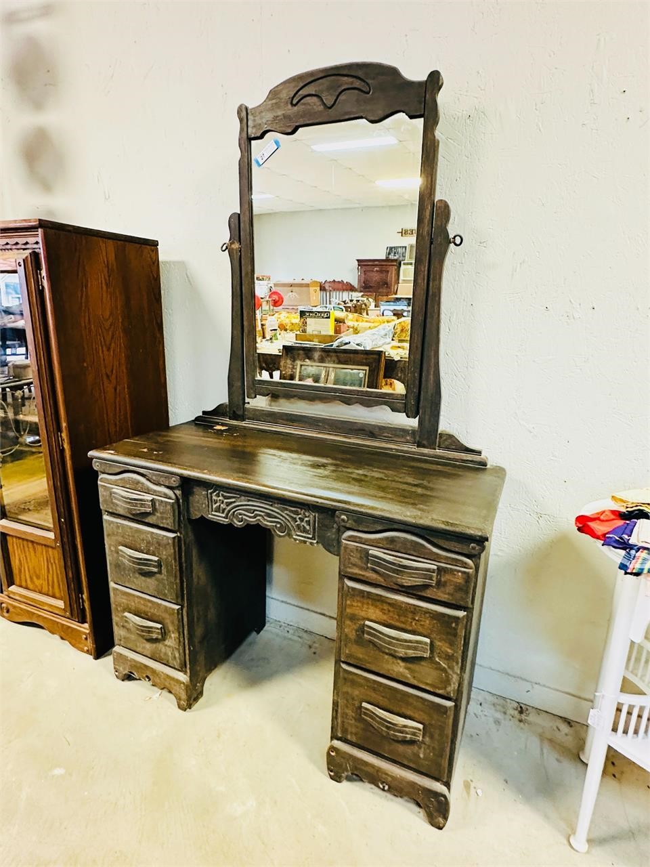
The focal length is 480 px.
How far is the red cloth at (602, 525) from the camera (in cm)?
111.7
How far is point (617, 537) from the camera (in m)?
1.057
